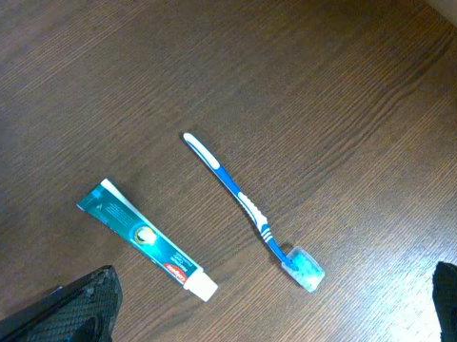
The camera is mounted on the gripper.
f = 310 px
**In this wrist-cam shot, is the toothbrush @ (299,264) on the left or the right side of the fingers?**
Right

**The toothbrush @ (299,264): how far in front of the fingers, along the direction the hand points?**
139 millimetres

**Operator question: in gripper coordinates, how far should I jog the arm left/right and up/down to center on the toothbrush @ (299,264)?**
Right: 27 millimetres / down: 115 millimetres

